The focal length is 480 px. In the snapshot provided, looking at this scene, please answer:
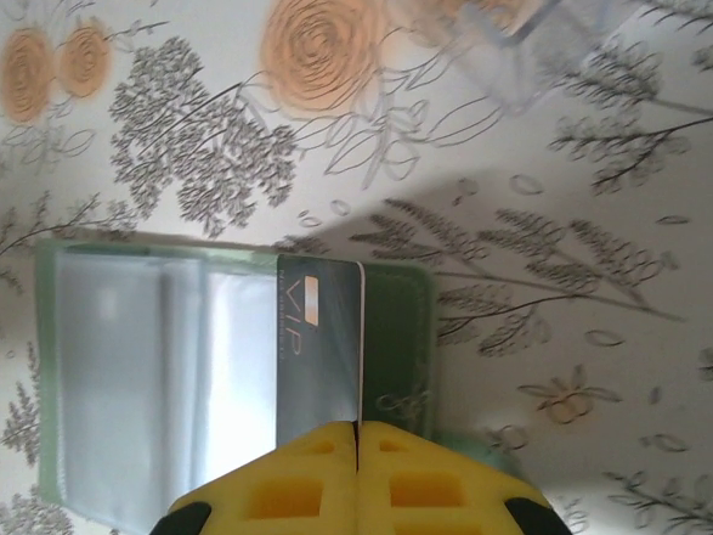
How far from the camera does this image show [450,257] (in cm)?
11.5

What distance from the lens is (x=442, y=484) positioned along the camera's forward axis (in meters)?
0.071

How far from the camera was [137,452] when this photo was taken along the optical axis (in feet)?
0.521

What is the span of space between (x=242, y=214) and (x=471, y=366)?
0.080m

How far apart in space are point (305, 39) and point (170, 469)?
13.9 cm

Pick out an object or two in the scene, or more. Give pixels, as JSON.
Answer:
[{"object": "clear plastic rack", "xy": [530, 28]}]

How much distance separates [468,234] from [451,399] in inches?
1.59

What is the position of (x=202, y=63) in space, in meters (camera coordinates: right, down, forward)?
(-0.049, -0.065, 0.150)

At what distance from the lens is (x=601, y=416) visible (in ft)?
0.332

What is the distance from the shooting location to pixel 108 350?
16.2cm

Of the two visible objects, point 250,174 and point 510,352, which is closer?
point 510,352

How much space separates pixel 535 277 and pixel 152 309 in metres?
0.114

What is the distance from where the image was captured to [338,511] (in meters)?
0.062

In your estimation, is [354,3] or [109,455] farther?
[109,455]

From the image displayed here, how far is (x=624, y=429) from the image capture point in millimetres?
99

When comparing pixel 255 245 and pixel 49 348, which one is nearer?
pixel 255 245

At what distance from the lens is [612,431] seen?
10.0 cm

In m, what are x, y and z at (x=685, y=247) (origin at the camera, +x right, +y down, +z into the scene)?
(0.065, -0.004, 0.093)
